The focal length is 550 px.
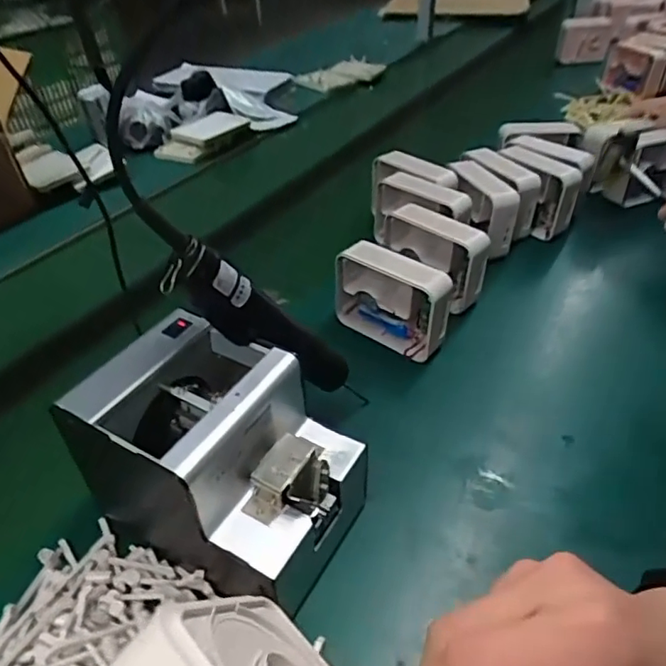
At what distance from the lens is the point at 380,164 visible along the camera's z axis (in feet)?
2.509

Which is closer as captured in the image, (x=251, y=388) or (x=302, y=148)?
(x=251, y=388)

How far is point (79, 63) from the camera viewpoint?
1.595m

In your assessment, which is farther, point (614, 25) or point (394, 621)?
point (614, 25)

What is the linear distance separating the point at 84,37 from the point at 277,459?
1.570 meters

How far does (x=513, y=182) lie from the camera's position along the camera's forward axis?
72.5 centimetres

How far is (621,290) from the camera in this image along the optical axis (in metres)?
0.744

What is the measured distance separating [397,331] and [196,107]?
30.88 inches

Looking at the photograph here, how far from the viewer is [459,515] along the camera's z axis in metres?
0.464

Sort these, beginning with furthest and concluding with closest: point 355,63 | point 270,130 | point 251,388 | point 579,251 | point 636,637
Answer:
point 355,63
point 270,130
point 579,251
point 251,388
point 636,637

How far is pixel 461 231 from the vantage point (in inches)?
24.12

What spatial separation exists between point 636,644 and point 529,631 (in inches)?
1.40

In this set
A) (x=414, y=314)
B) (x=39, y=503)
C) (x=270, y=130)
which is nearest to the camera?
(x=39, y=503)

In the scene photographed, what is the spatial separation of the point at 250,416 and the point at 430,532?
0.195m

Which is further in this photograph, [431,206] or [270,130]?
[270,130]

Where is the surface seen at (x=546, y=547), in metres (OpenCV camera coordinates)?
(0.169, 0.171, 0.438)

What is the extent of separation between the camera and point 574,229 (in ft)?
2.621

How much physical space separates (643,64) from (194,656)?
1460 mm

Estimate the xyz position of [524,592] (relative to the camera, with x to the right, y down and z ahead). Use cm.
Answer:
(7.6, 10.3, 21.9)

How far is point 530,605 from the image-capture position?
0.693 feet

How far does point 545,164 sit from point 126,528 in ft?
2.176

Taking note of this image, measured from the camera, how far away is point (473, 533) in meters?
0.449

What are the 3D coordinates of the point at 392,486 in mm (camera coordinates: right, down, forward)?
(54, 137, 495)
